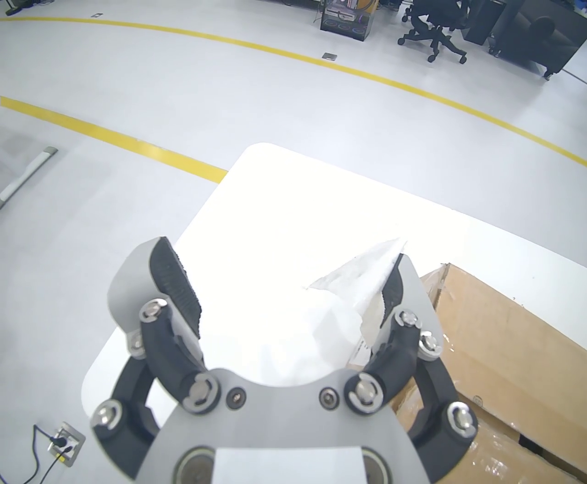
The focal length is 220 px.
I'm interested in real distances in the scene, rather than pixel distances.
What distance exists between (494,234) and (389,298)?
1.662 ft

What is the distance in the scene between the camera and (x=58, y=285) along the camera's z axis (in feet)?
3.040

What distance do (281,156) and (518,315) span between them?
46.9 cm

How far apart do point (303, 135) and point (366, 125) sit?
0.462 m

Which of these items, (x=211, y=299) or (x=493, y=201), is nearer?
(x=211, y=299)

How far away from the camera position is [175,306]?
0.277 feet

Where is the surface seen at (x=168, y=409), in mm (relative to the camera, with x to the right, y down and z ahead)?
(-164, 231, 290)

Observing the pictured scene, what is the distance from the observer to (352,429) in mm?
52

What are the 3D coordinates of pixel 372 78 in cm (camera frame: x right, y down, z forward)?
(70.5, -135.6, 173.1)

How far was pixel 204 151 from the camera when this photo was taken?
1.313 m

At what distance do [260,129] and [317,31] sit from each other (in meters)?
1.530

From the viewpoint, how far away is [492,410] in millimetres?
168

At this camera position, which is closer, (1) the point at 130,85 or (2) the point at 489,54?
(1) the point at 130,85

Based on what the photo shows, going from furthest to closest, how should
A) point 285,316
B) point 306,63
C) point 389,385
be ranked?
point 306,63 → point 285,316 → point 389,385

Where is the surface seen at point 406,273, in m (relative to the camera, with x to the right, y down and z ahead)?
(0.057, 0.014, 0.102)

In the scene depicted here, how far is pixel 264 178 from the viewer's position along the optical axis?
0.469 meters

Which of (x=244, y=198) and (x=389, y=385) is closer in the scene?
(x=389, y=385)

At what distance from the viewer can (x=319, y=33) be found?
200.9cm

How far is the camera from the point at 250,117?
1.461 metres

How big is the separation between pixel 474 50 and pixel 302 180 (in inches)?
127.49

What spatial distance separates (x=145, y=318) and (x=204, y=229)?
359mm

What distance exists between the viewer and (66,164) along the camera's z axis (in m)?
1.216

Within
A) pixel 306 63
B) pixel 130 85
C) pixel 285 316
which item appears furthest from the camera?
pixel 306 63
